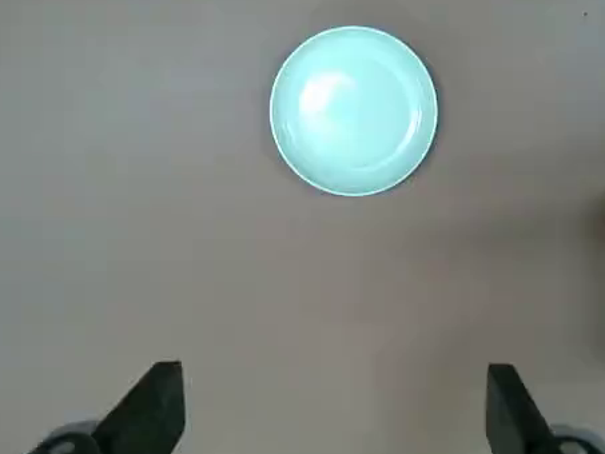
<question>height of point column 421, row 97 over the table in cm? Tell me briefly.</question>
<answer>Relative to the table, the height of point column 421, row 97 is 1.6 cm.</answer>
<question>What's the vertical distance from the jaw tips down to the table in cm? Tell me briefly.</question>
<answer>The tool tip's height over the table is 50.7 cm.</answer>
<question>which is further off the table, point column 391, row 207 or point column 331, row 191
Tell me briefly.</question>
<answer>The one that's higher is point column 331, row 191.</answer>
